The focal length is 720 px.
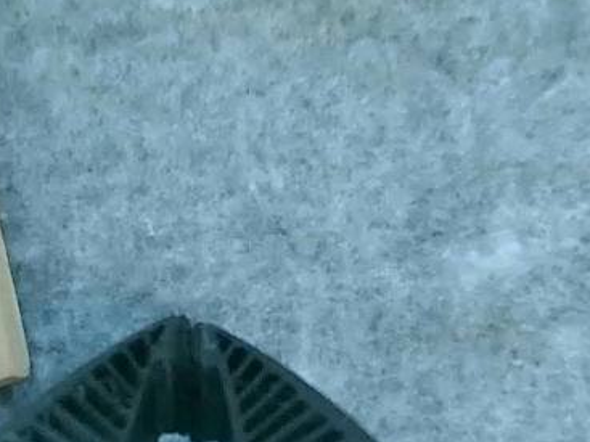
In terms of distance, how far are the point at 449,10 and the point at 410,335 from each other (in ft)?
0.222

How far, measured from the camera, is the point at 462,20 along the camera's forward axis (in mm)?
153

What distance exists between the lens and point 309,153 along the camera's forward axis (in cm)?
15.0

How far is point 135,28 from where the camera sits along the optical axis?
15.8cm

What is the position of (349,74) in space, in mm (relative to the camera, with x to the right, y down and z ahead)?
(11, -31, 153)

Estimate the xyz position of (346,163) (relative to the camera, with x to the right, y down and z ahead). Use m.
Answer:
(0.010, -0.012, 0.149)

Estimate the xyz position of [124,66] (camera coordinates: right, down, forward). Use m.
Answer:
(-0.038, -0.034, 0.157)

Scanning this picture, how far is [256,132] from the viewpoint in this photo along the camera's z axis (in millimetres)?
152

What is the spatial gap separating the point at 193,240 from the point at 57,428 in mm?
57

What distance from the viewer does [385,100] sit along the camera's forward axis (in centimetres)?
15.1

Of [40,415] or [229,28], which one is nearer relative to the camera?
[40,415]

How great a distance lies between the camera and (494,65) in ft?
0.496

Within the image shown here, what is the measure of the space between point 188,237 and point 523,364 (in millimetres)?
69

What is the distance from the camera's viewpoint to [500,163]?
14.7 cm

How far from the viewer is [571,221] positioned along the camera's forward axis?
0.473 feet

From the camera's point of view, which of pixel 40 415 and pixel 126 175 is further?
pixel 126 175

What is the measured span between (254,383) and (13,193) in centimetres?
7.6

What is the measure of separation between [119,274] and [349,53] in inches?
2.63

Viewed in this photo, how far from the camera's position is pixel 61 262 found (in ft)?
0.489

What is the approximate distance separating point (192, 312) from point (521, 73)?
0.082 metres

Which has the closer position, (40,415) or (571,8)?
(40,415)
